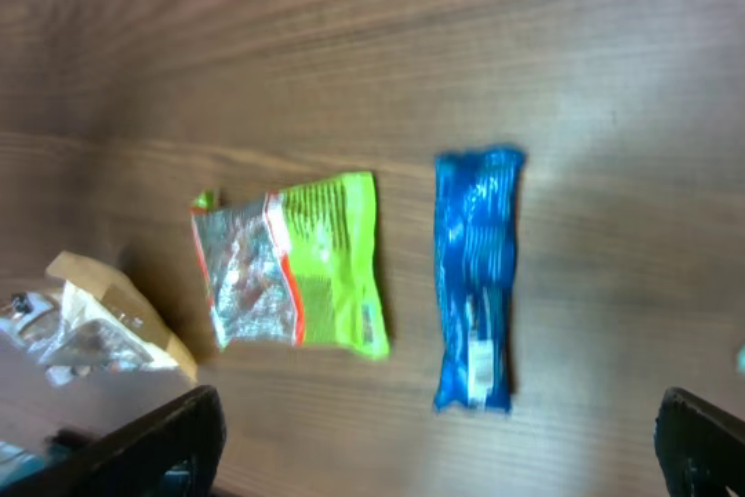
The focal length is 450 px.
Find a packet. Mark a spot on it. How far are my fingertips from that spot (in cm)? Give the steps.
Where the fingertips would meet: pixel (436, 411), depth ≈ 9.5 cm
Packet: pixel (476, 174), depth ≈ 29.2 cm
Ahead = object depth - fingertip depth = 29.2 - 9.5 = 19.7 cm
Right of the fingertips ≈ 2.6 cm
Down from the fingertips ≈ -8.2 cm
Straight-line distance = √(ahead² + right² + down²) = √(19.7² + 2.6² + (-8.2)²) = 21.5 cm
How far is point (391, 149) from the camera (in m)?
0.332
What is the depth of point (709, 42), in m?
0.253
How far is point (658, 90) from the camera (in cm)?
26.6
